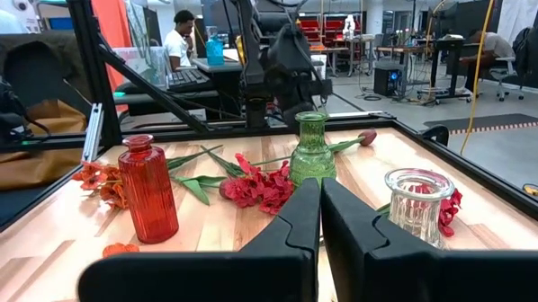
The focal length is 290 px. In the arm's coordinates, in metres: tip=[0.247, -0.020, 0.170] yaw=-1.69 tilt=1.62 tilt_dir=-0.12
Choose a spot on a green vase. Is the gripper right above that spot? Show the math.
Green vase: pixel (312, 164)
Going straight down, the gripper lands: below the image
Error right in the image ≈ 0.013 m
Error up in the image ≈ 0.289 m
Image right, in the arm's axes = (cos(yaw), sin(yaw)) = (cos(-1.69), sin(-1.69)) = (-0.119, -0.993)
Image up, in the arm's axes = (-sin(yaw), cos(yaw)) = (0.993, -0.119)
Move = error right * image right + error up * image up = 0.013 * (-0.119, -0.993) + 0.289 * (0.993, -0.119) = (0.285, -0.047) m
Goal = tip + move = (0.247, -0.020) + (0.285, -0.047) = (0.532, -0.067) m
Length of the move = sqrt(0.285^2 + (-0.047)^2) = 0.289 m
Lined up (within 0.02 m)? 0.289 >= 0.02, so no
